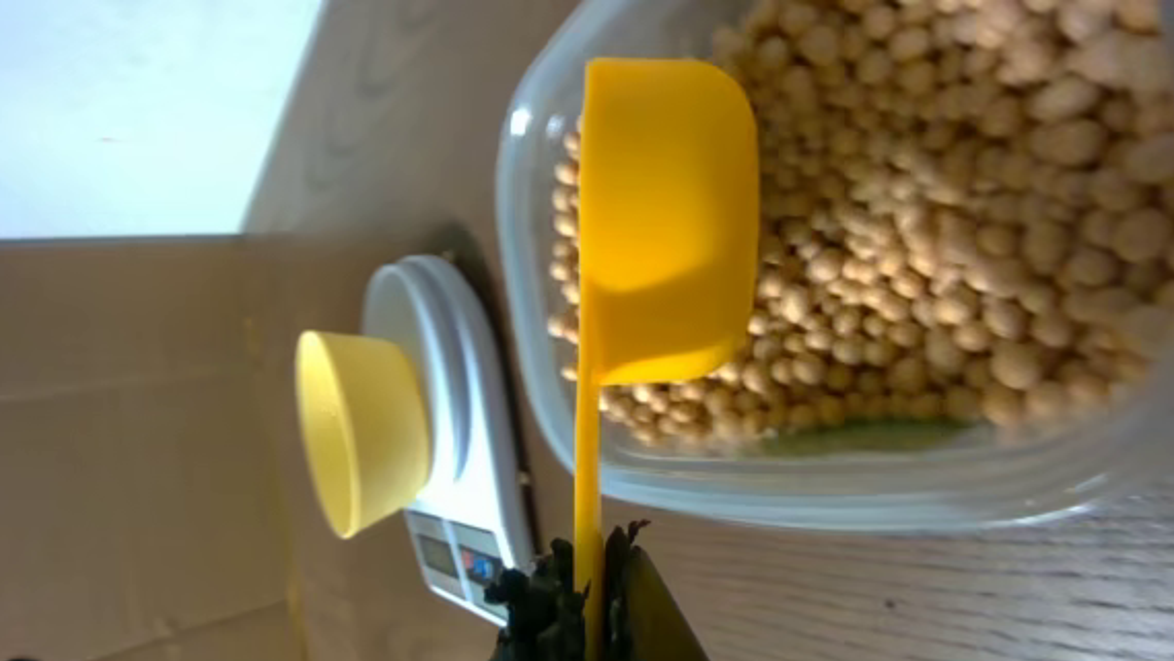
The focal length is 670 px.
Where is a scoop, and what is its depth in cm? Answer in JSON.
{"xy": [670, 157], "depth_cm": 11.7}
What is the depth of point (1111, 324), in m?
0.10
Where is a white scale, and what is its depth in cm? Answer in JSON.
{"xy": [468, 528], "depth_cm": 38.7}
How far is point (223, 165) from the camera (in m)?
0.83
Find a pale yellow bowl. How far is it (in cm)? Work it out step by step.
Pixel: (359, 388)
Opposite edges: (346, 337), (382, 518)
Size in the image = sqrt((382 - 346)^2 + (518 - 337)^2) = 185 px
Physical size ≈ 10.0 cm
Depth = focal length * physical size / size in the image = 670 * 10.0 / 185 = 36.2 cm
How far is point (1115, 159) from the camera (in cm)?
9.5
